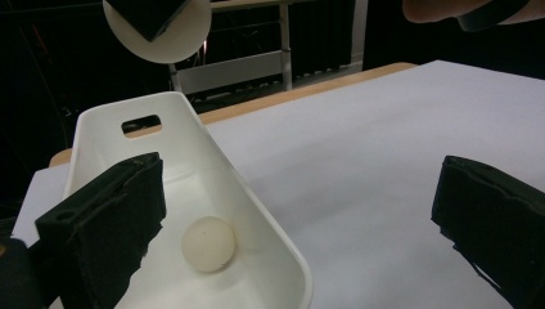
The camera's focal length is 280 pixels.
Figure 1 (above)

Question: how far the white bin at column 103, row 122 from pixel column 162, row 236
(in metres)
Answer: About 0.132 m

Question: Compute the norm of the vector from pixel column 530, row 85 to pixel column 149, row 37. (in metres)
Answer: About 0.640 m

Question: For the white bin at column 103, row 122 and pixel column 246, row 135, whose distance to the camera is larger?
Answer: Pixel column 246, row 135

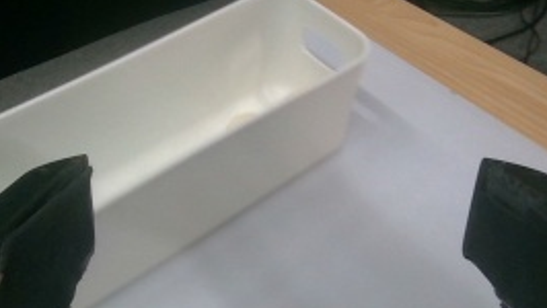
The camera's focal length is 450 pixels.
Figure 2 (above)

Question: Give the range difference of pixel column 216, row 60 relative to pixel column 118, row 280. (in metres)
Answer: About 0.064 m

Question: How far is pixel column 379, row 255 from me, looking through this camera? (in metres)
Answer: About 0.295 m

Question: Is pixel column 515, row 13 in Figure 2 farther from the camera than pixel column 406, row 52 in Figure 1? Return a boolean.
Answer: True

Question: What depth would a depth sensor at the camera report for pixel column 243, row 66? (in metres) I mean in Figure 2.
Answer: About 0.349 m

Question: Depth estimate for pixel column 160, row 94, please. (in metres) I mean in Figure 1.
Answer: About 0.298 m

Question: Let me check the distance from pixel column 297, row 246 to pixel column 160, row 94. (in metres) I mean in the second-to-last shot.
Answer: About 0.210 m

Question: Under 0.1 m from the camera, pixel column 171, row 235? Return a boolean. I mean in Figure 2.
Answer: False

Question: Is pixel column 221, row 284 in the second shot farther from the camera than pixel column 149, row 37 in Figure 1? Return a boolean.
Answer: True

